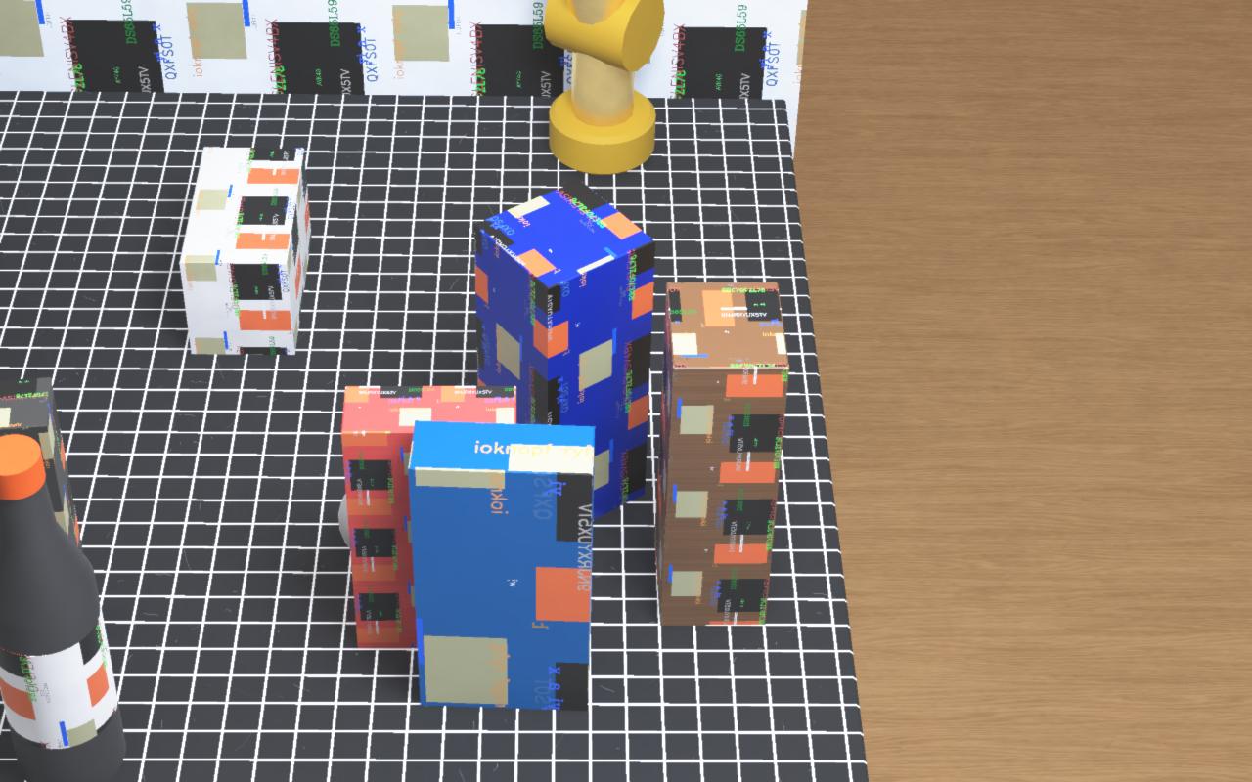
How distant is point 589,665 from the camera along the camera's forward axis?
52.76 inches

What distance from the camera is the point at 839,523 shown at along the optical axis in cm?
277.6

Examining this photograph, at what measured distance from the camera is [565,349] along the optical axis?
134.1cm

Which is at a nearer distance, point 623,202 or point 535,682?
point 535,682

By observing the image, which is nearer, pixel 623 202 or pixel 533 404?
pixel 533 404

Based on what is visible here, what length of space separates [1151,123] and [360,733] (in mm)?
2382

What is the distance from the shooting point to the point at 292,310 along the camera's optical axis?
1.551m

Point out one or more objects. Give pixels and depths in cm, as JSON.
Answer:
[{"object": "bottle", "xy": [51, 635], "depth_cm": 119.7}]

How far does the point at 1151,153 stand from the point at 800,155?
20.32 inches

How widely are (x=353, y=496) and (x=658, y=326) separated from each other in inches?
14.74

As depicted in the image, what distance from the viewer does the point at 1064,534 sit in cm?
277.2

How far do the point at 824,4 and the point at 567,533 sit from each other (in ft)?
8.320

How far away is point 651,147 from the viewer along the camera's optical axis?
174.0cm

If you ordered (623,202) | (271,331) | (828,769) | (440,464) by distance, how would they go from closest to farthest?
(440,464) < (828,769) < (271,331) < (623,202)

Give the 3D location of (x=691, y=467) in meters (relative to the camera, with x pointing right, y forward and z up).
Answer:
(0.037, 1.300, -0.043)

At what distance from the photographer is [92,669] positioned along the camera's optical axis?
1.232 metres

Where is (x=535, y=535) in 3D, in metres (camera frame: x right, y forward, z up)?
(-0.049, 1.240, -0.078)

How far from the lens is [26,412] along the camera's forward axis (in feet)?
4.100
